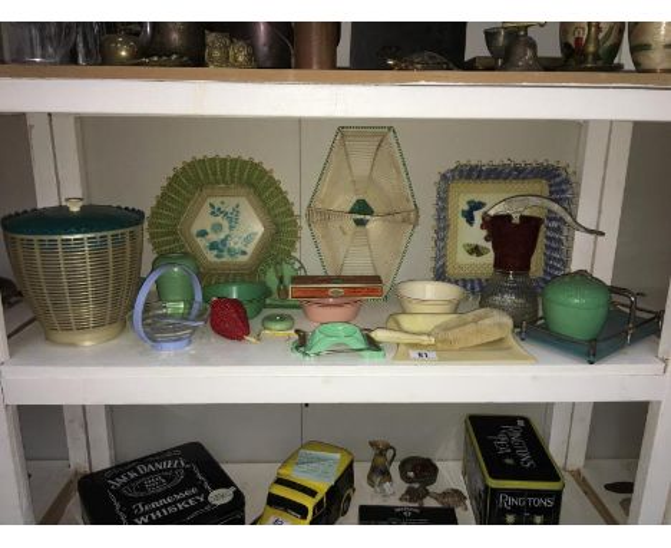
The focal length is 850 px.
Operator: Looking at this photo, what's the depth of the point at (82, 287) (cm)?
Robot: 122
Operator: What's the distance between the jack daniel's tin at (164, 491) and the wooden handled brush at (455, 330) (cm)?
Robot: 54
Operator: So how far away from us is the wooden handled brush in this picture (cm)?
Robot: 128
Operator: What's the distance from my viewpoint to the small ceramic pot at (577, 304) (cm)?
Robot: 126
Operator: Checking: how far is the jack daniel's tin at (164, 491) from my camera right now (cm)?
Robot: 138
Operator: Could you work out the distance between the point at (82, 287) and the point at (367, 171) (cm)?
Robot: 53
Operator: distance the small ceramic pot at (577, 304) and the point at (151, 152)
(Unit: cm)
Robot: 74
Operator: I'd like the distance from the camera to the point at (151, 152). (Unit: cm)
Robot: 144
